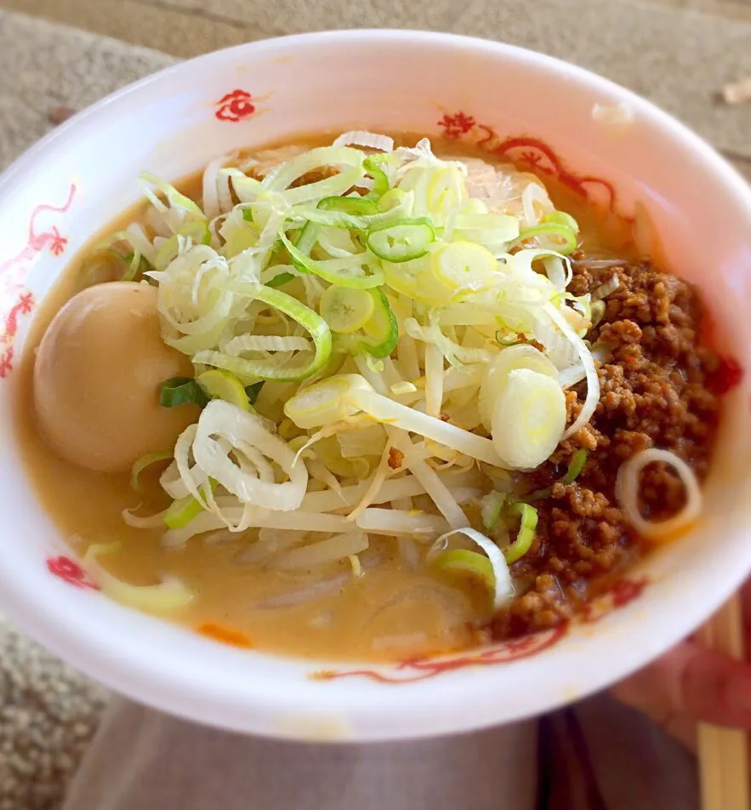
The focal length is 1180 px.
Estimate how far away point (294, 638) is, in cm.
27.3
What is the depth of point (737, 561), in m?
0.248
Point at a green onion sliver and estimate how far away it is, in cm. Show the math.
Position in the image: (270, 365)
Opposite edges: (193, 362), (322, 319)
Span in pixels = sqrt((322 - 193)**2 + (362 - 319)**2) = 136 px
True span ~ 3.3 cm
Distance from the camera = focal length * true span / span in pixels = 1180 * 3.3 / 136 = 28.6 cm
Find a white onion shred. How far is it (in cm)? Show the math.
Position in the image: (588, 368)
Opposite edges: (549, 304), (588, 421)
Span in pixels = sqrt((588 - 549)**2 + (421 - 304)**2) = 123 px
True span ~ 3.0 cm
Distance from the camera = focal length * true span / span in pixels = 1180 * 3.0 / 123 = 28.8 cm
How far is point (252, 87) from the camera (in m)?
0.347
